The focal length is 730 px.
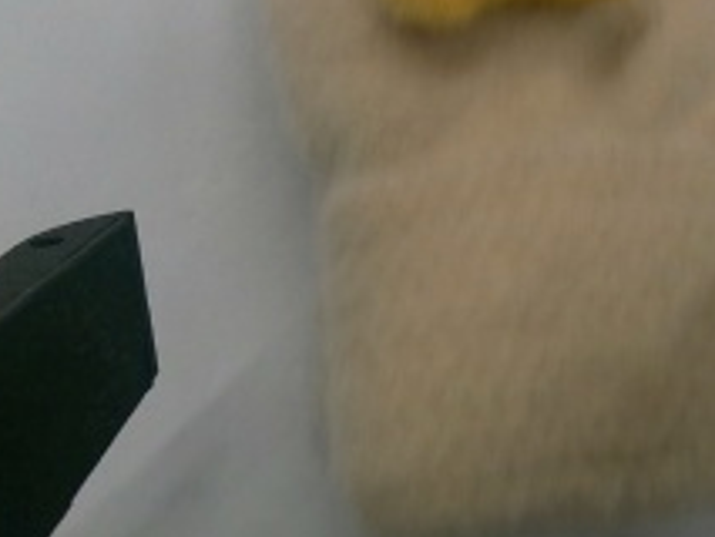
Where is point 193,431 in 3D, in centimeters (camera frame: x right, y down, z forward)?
(-2.8, 2.8, 13.0)

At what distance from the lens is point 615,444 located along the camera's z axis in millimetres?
92

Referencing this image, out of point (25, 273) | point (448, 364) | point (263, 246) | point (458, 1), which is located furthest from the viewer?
point (263, 246)

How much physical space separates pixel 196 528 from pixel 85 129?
0.082 meters

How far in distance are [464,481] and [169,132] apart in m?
0.097

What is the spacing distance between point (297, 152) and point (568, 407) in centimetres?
8.2

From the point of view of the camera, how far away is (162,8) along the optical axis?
16.5 cm

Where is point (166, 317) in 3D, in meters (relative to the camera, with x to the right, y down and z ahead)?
(-0.034, 0.009, 0.138)

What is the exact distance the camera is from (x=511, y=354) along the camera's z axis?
0.312 feet

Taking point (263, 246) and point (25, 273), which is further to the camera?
point (263, 246)

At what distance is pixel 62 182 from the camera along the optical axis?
5.85 inches

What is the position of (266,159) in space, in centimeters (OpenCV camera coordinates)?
(-1.8, -2.2, 15.1)

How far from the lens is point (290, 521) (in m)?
0.124

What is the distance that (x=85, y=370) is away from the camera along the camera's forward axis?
8.0 cm

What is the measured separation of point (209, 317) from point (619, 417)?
77 millimetres

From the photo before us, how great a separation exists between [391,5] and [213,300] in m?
0.062

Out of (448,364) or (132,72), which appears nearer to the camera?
(448,364)

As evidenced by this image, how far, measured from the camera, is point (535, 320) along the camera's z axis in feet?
0.315

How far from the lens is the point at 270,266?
0.464 feet

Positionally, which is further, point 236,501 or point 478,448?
point 236,501

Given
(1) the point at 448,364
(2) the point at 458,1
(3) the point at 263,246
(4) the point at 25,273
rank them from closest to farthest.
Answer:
(4) the point at 25,273 < (1) the point at 448,364 < (2) the point at 458,1 < (3) the point at 263,246

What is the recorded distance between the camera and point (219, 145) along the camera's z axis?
0.498 feet
